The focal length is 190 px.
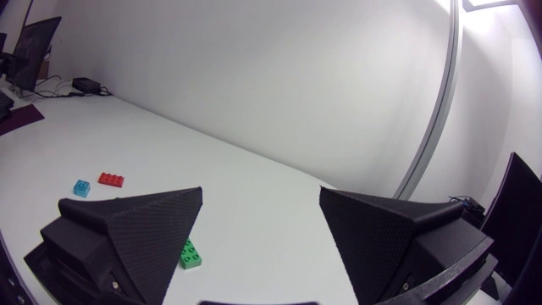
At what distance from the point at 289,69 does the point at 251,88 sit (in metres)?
0.172

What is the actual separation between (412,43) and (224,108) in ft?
3.110

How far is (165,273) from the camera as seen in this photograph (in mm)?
64

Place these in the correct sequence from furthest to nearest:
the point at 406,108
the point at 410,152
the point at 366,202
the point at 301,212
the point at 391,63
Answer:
the point at 410,152 > the point at 406,108 > the point at 391,63 > the point at 301,212 > the point at 366,202

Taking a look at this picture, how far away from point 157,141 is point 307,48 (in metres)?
0.677

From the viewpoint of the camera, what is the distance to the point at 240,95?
0.794m

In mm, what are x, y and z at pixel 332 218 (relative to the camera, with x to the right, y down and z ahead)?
(38, 41, 95)

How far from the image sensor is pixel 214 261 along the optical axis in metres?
0.289

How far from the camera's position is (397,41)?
2.060 feet

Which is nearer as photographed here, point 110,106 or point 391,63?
point 391,63

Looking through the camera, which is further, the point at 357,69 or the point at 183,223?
the point at 357,69

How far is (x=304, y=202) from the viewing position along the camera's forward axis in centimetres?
58.8

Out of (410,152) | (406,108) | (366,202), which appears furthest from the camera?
(410,152)

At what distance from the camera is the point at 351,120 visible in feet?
2.515

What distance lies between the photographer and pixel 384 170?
0.808 metres

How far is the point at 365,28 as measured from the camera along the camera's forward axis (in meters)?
0.638

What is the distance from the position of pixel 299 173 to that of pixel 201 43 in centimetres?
71.1

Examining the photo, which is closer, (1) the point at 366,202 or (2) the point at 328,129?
(1) the point at 366,202

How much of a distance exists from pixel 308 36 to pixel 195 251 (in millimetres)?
799

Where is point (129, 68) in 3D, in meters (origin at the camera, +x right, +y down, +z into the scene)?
(-0.730, -0.406, 0.812)

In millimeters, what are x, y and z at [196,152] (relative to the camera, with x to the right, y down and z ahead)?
(-238, 37, 650)

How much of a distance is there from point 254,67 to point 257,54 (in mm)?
56

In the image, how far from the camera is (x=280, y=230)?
1.407ft
